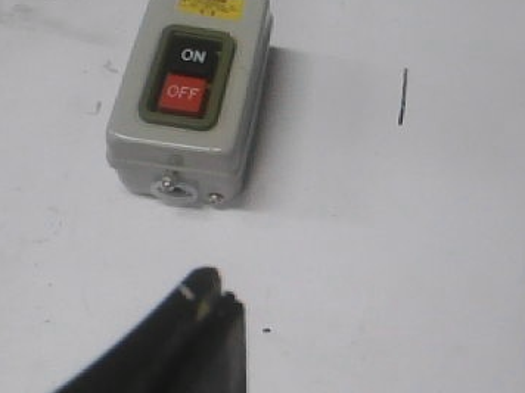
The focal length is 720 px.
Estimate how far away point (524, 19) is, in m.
0.435
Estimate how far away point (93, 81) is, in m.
0.374
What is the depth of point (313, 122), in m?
0.377
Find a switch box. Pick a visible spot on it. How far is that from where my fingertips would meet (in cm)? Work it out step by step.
Where the fingertips would meet: at (388, 315), depth ≈ 11.7 cm
Switch box: at (183, 119), depth ≈ 30.7 cm
Forward = object depth - fingertip depth = 30.7 - 11.7 = 19.0 cm
Right of the fingertips ≈ -8.2 cm
Down from the fingertips ≈ -3.1 cm
Total distance = √(forward² + right² + down²) = √(19.0² + (-8.2)² + (-3.1)²) = 20.9 cm
